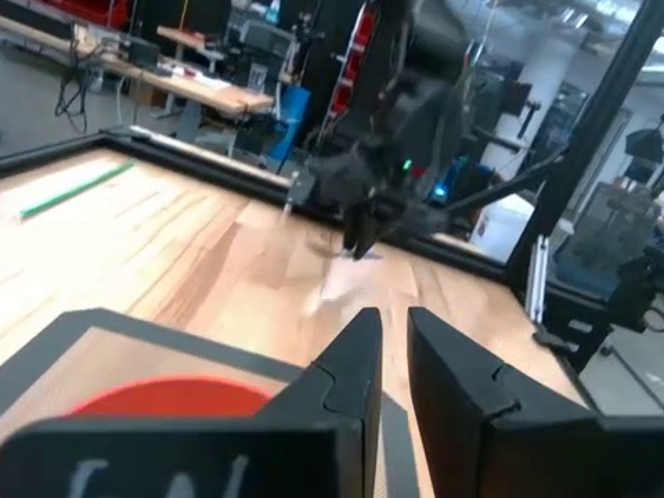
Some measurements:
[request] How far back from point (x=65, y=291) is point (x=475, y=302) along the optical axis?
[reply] In this image, point (x=475, y=302) is behind point (x=65, y=291) by roughly 11.1 inches.
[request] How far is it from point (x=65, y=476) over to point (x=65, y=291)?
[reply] The distance from point (x=65, y=476) to point (x=65, y=291) is 16.3 inches.
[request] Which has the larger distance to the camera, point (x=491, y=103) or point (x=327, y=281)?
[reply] When point (x=491, y=103) and point (x=327, y=281) are compared by camera distance, the farther is point (x=491, y=103).
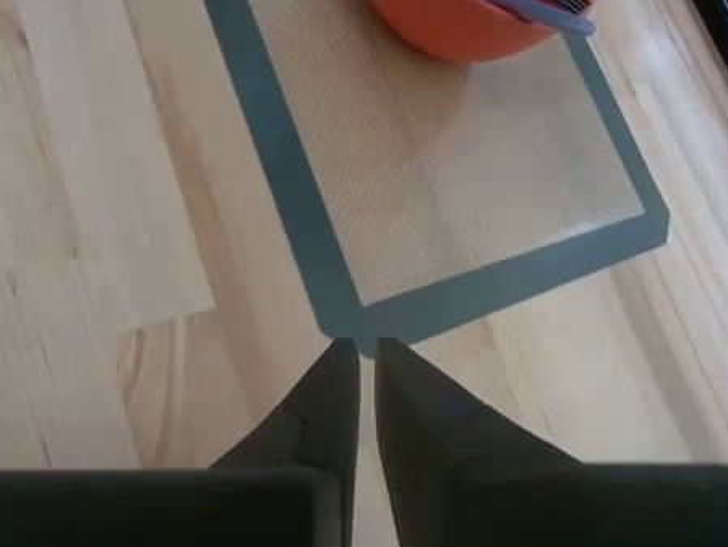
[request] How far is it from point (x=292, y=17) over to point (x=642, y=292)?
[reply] The distance from point (x=292, y=17) to point (x=642, y=292) is 11.1 inches.
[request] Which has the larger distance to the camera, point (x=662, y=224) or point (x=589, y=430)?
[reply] When point (x=662, y=224) and point (x=589, y=430) are compared by camera distance, the farther is point (x=662, y=224).
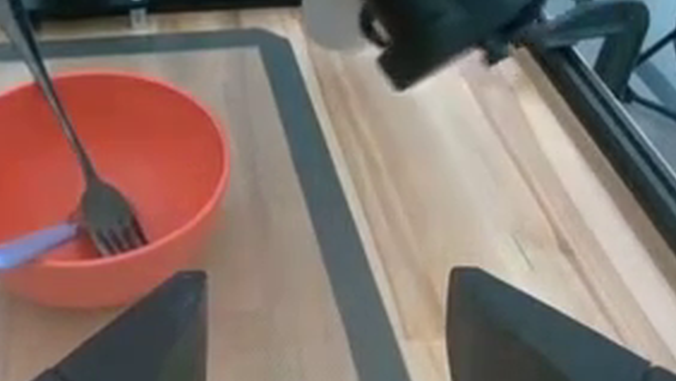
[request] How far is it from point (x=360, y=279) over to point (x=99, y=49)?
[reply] The distance from point (x=360, y=279) to point (x=99, y=49) is 11.3 inches.
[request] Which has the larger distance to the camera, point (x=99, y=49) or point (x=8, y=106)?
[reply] When point (x=99, y=49) and point (x=8, y=106) are compared by camera distance, the farther is point (x=99, y=49).
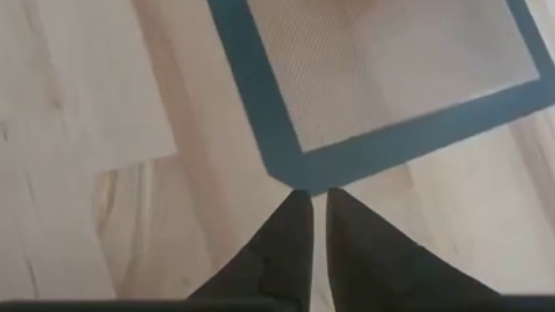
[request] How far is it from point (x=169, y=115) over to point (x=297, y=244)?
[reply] The distance from point (x=169, y=115) to point (x=297, y=244) is 6.7 inches.
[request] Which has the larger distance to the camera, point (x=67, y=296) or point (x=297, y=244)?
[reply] When point (x=67, y=296) and point (x=297, y=244) are compared by camera distance, the farther is point (x=67, y=296).
